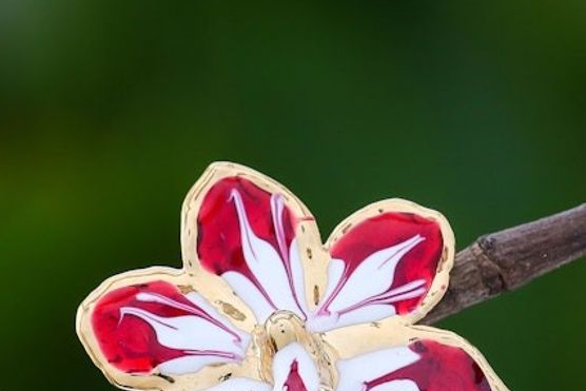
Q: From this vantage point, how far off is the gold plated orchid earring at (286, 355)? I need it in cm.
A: approx. 13.9 cm
